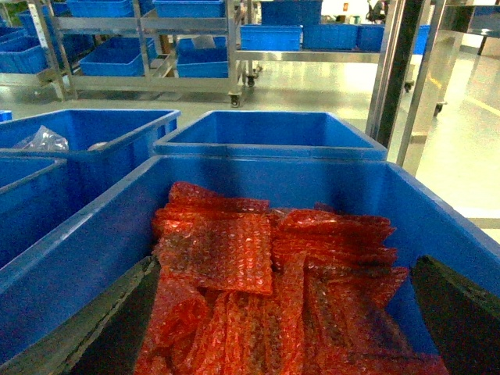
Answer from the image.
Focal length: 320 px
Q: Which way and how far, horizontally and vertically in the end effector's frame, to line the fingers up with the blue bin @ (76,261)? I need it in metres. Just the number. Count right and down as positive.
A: -0.156, 0.104
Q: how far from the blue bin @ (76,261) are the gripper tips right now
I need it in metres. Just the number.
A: 0.220
